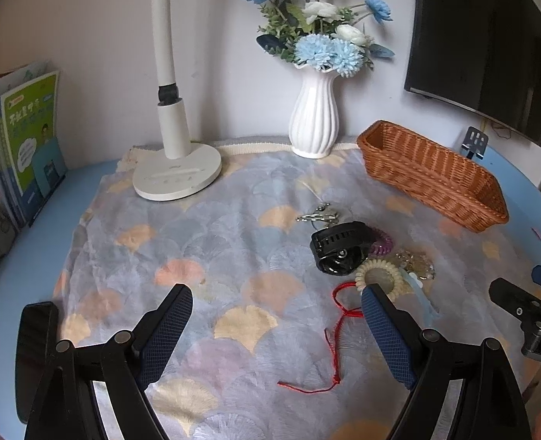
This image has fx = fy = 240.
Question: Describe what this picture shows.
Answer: Black gripper fingers reach over a table with a patterned cover, where a red cord, hair accessories, a vase of flowers, a brown basket and a white stand are set out.

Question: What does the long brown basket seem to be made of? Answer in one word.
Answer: Wicker

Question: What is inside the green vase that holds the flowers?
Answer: The vase is white; it holds flowers.

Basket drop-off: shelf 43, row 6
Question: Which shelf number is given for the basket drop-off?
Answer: The basket drop-off is on shelf 43.

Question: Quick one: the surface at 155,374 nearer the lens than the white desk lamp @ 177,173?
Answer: Yes

